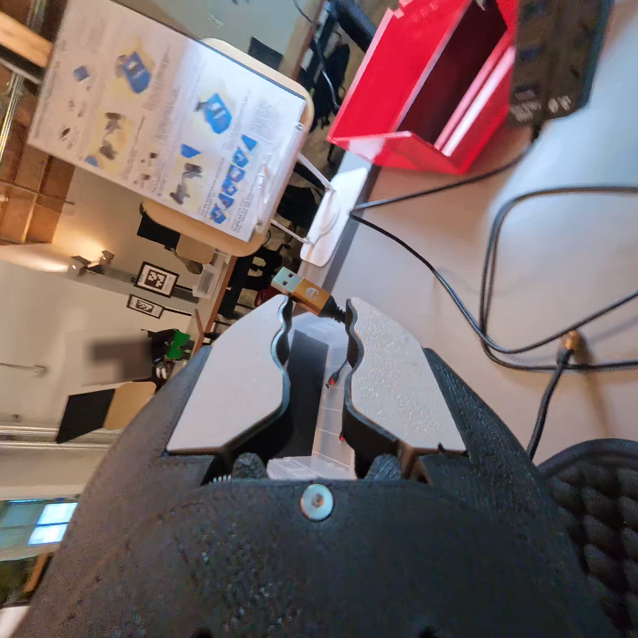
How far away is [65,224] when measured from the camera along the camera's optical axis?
4.799 m

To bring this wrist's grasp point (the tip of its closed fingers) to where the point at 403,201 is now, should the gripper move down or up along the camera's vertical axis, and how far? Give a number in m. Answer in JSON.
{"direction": "up", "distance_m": 0.182}

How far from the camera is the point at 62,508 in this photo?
14.386 ft

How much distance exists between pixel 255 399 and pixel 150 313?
10.211 ft

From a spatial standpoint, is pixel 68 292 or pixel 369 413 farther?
pixel 68 292

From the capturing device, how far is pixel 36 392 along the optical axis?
3.815 meters

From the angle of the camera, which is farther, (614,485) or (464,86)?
(464,86)

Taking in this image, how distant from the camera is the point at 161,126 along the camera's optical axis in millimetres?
492

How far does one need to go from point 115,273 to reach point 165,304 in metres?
2.237

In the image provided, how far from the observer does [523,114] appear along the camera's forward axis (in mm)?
209

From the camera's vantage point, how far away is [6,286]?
3422 millimetres

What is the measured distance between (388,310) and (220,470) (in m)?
0.355

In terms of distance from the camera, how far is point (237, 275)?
1.783 meters

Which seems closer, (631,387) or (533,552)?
(533,552)

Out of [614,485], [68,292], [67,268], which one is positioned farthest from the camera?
[67,268]

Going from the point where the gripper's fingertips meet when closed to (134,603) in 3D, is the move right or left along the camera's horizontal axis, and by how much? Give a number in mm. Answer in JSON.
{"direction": "left", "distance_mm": 26}

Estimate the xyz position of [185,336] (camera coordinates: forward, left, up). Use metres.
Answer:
(1.998, 0.996, -0.133)

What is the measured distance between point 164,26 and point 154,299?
130.34 inches

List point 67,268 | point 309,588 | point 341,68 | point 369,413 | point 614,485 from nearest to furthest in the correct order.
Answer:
point 309,588 → point 369,413 → point 614,485 → point 341,68 → point 67,268

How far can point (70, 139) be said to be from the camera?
19.45 inches

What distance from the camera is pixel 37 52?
1.800 meters

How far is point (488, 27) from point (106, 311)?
491.2 cm

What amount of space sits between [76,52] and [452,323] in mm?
774

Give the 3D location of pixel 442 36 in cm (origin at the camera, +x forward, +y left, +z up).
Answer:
(42.2, -19.4, 44.6)

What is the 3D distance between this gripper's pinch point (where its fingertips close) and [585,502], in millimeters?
212

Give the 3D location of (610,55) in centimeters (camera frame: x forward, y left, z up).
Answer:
(25.1, -27.4, 24.7)

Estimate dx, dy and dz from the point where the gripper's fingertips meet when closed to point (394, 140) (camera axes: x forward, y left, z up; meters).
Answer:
(0.193, -0.096, 0.216)
